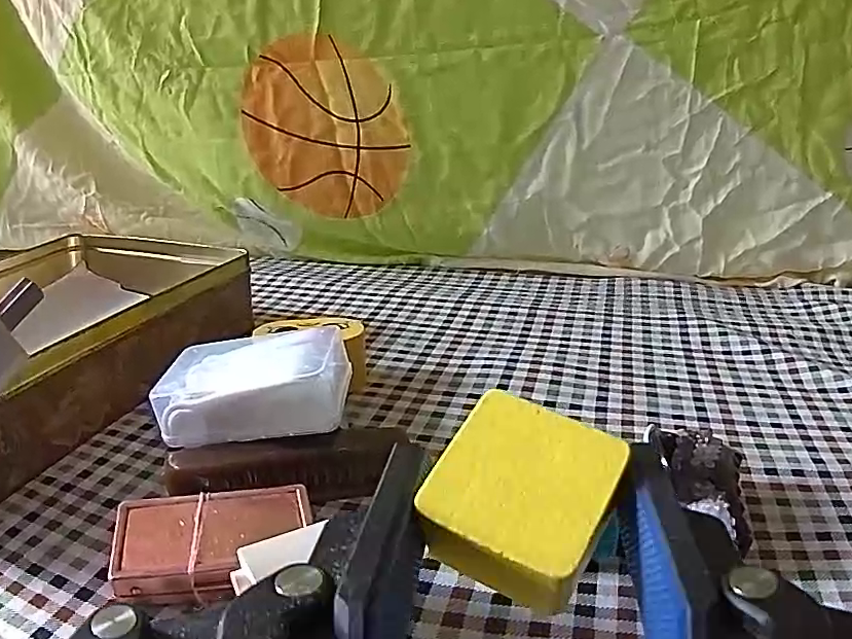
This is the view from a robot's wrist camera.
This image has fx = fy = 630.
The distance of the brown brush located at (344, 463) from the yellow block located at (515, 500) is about 6.0 inches.
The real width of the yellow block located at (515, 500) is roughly 1.1 inches.
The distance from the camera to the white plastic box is 8.7 inches.
